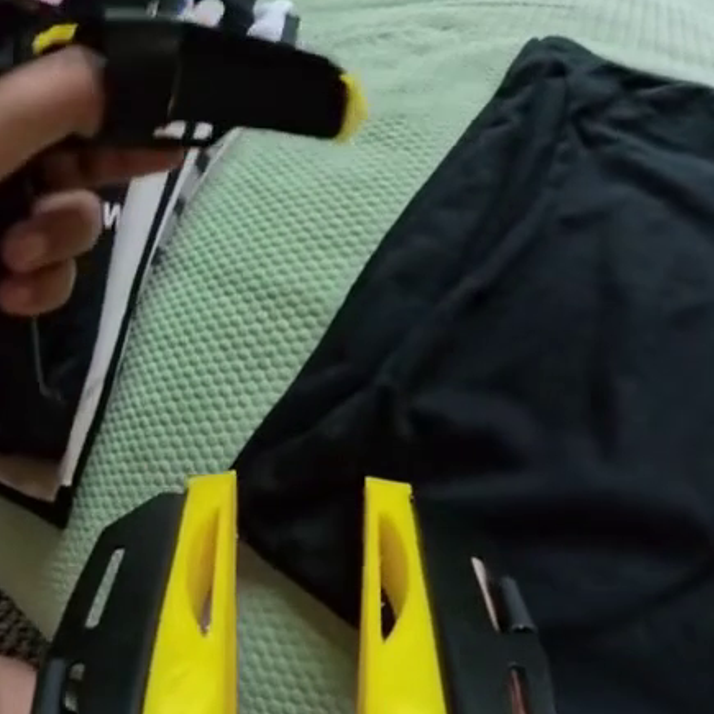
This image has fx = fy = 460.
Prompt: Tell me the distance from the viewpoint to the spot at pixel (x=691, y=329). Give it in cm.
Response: Approx. 18.3cm.

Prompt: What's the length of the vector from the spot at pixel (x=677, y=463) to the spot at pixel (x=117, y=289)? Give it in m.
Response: Approx. 0.277m.

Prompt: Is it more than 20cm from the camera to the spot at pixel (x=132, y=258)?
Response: Yes.

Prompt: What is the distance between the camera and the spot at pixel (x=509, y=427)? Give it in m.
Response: Approx. 0.180m.

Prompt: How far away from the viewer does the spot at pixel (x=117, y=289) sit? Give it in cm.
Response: Approx. 23.4cm.

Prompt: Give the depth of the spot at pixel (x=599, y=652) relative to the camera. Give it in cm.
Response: Approx. 13.3cm.

